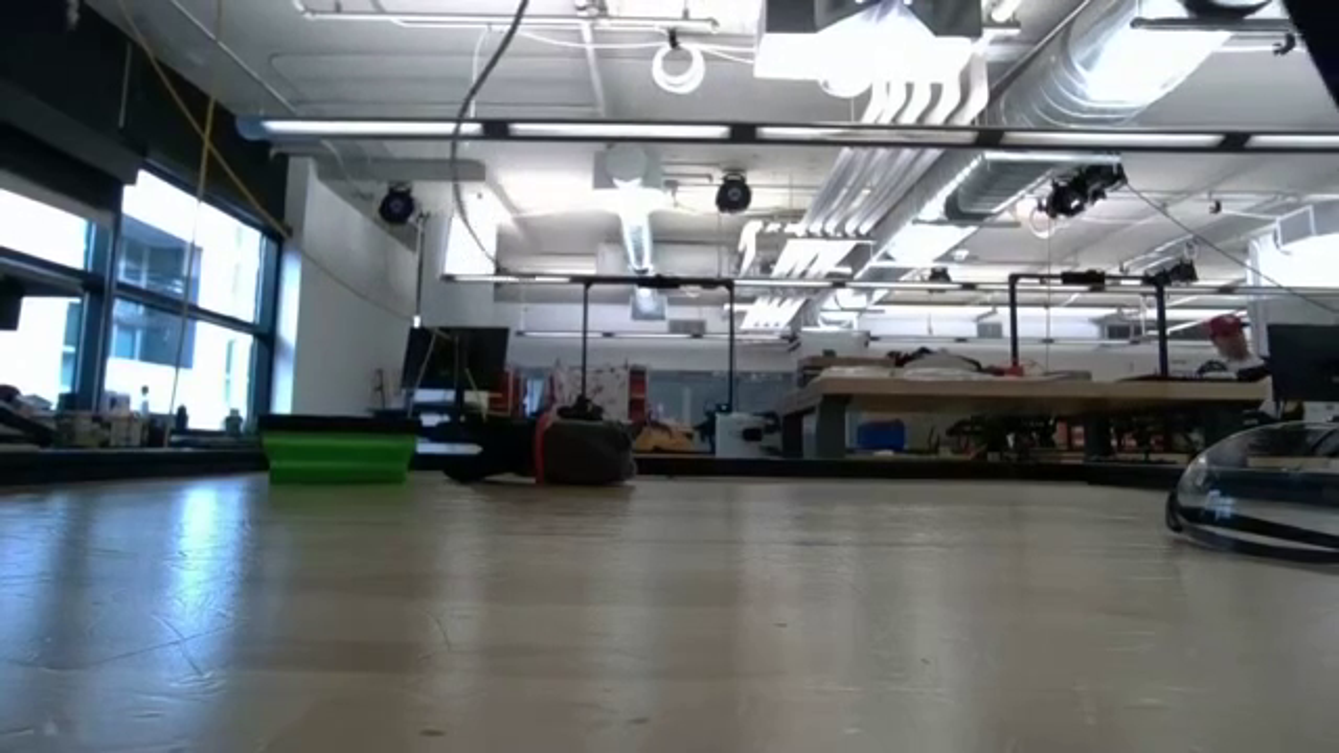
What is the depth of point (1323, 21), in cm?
38.1
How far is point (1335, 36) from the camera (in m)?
0.38
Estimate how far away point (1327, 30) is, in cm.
38.0
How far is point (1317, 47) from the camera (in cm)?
38.8
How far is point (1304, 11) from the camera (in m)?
0.39
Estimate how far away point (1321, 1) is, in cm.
37.7
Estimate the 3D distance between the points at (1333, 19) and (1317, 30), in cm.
0.9
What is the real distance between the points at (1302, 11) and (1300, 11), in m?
0.001
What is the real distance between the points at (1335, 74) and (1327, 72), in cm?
0.4
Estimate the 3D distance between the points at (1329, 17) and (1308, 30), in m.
0.01
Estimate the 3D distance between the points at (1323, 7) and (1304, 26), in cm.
1.3
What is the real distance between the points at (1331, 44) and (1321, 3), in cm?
2.4
